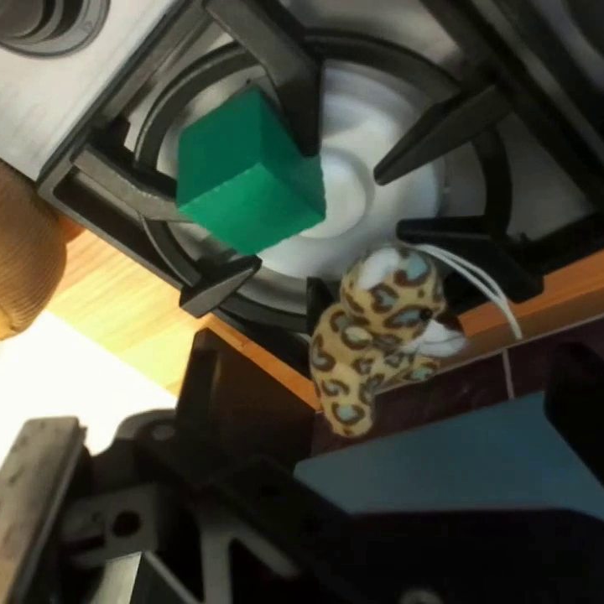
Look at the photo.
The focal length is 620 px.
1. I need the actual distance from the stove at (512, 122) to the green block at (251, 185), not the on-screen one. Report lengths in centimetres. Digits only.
7.1
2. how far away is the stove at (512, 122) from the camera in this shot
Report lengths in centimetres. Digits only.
16.2
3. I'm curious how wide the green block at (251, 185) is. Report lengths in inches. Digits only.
1.3
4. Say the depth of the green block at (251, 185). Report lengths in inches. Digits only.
6.1
